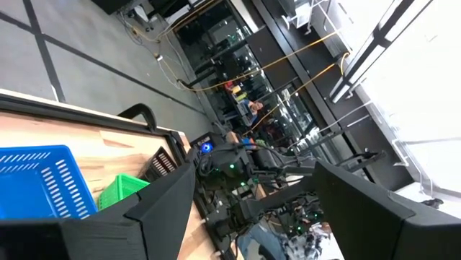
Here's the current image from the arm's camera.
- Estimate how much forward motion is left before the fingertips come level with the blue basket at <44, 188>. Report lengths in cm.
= 19.4
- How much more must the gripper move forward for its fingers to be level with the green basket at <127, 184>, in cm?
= 29.4
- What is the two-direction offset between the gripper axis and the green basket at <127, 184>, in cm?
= 21.8 left, then 19.5 down
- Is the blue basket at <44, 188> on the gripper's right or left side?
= left
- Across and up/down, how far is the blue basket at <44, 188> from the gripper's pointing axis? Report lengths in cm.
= 28.9 left, then 13.9 down
